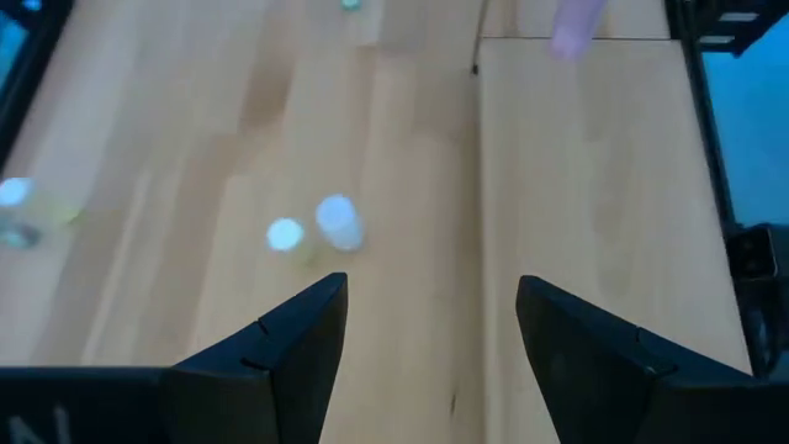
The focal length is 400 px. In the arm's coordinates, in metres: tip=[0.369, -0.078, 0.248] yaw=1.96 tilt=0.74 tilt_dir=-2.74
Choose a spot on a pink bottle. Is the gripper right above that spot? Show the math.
Pink bottle: pixel (576, 31)
Going straight down, the gripper lands at: (414, 359)
Offset right in the image ≈ 0.098 m
Offset up in the image ≈ 0.177 m
Image right, in the arm's axes = (cos(yaw), sin(yaw)) = (cos(1.96), sin(1.96)) = (-0.379, 0.925)
Image up, in the arm's axes = (-sin(yaw), cos(yaw)) = (-0.925, -0.379)
Move = offset right × image right + offset up × image up = 0.098 × (-0.379, 0.925) + 0.177 × (-0.925, -0.379) = (-0.201, 0.024) m
Goal = tip + move = (0.369, -0.078) + (-0.201, 0.024) = (0.168, -0.054) m
Distance to move = √((-0.201)² + 0.024²) = 0.202 m
Lined up (within 0.02 m)? 0.202 ≥ 0.02, so no
